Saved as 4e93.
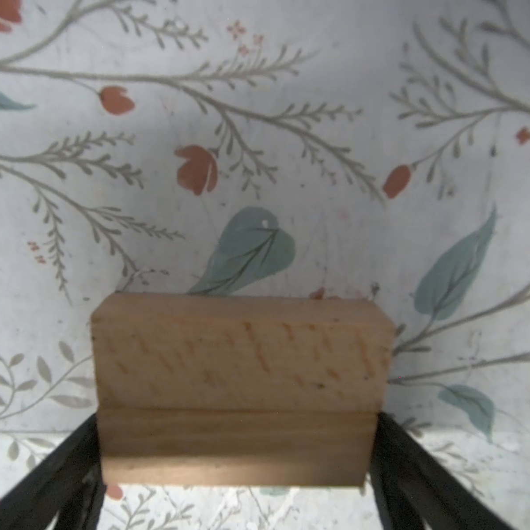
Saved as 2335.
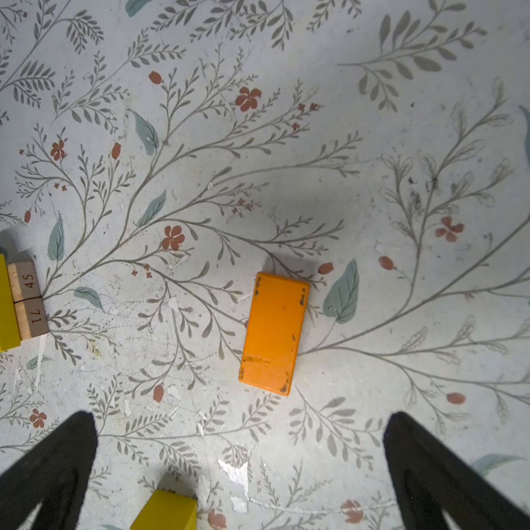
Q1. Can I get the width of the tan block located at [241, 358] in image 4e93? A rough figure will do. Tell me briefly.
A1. 51 millimeters

